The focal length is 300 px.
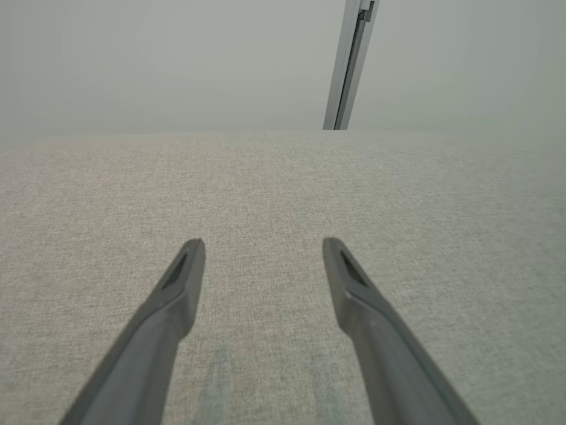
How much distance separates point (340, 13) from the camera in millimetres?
580

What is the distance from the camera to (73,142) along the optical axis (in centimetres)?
33.2

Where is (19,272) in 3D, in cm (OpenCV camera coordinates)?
(-16.3, 3.7, 17.0)

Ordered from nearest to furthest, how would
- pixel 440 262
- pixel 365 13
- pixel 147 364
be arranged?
pixel 147 364 → pixel 440 262 → pixel 365 13

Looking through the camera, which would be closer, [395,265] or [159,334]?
[159,334]

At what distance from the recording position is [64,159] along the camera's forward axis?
0.291 meters

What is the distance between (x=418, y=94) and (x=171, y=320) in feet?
2.583

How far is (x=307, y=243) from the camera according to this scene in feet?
0.683

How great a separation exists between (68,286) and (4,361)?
46 mm

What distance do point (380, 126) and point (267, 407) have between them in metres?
0.731

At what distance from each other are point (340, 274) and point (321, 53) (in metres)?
0.632

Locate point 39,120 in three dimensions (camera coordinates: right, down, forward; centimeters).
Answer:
(-47.6, -18.1, 55.3)

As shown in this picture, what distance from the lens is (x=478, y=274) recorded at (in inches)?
7.82

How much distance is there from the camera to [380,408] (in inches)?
2.44

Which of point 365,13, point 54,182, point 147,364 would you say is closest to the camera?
point 147,364

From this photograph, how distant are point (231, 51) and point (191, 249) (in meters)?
0.578

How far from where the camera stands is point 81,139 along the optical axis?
33.9 cm

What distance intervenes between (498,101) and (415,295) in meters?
0.801

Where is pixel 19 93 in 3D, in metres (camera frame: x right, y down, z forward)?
(-0.489, -0.222, 0.519)

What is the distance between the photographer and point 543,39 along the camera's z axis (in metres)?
0.677

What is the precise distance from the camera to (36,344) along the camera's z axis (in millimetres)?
137

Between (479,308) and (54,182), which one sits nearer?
(479,308)

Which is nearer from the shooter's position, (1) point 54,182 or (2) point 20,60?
(1) point 54,182
